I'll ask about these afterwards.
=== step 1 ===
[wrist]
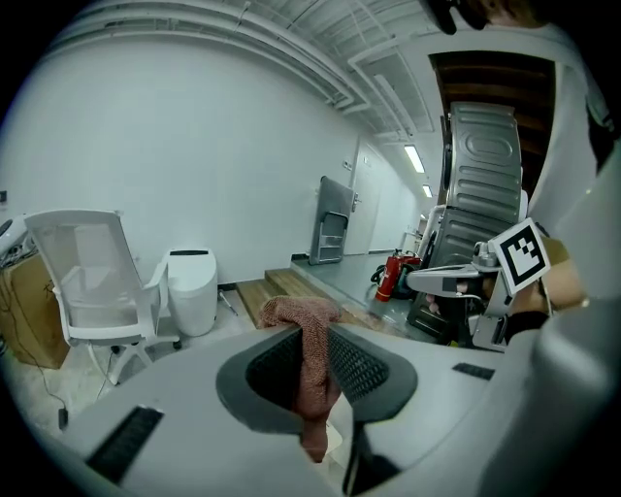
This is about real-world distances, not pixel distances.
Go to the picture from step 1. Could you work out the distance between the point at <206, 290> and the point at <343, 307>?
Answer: The vector from the point at <206, 290> to the point at <343, 307> has a length of 96.3 cm.
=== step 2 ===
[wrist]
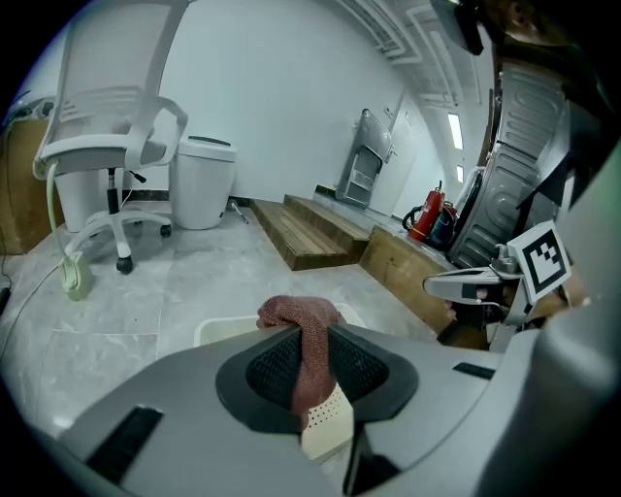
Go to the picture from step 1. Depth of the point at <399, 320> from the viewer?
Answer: Looking through the camera, the point at <399, 320> is about 97.8 cm away.
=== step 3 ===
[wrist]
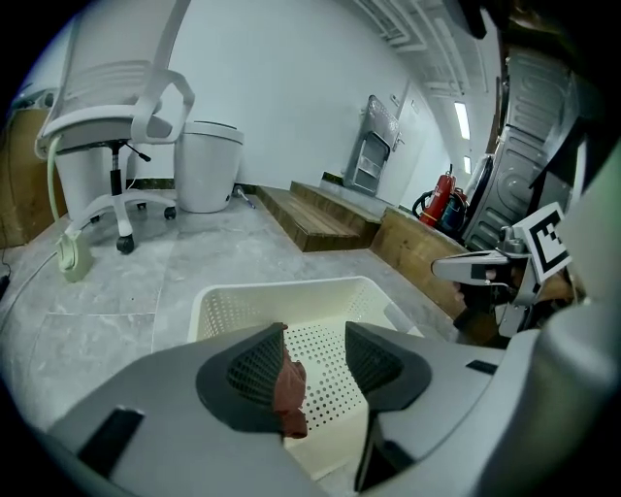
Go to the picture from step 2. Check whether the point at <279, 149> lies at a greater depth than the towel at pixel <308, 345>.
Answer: Yes.
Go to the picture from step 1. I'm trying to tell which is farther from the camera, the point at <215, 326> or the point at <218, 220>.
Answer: Given the point at <215, 326> and the point at <218, 220>, the farther one from the lens is the point at <218, 220>.
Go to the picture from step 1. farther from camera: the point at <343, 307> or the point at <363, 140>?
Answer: Ranking the point at <343, 307> and the point at <363, 140> by depth, the farther comes out as the point at <363, 140>.
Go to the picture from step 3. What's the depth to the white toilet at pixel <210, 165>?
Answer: From the lens, the white toilet at pixel <210, 165> is about 55.8 cm away.
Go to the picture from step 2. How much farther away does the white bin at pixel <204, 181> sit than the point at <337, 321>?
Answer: The white bin at pixel <204, 181> sits deeper in the scene than the point at <337, 321>, by 46.8 cm.
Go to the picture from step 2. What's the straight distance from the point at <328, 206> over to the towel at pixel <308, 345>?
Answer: The point at <328, 206> and the towel at pixel <308, 345> sit about 150.5 cm from each other.
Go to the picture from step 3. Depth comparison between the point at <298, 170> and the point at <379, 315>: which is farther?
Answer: Of the point at <298, 170> and the point at <379, 315>, the one sitting further away is the point at <298, 170>.
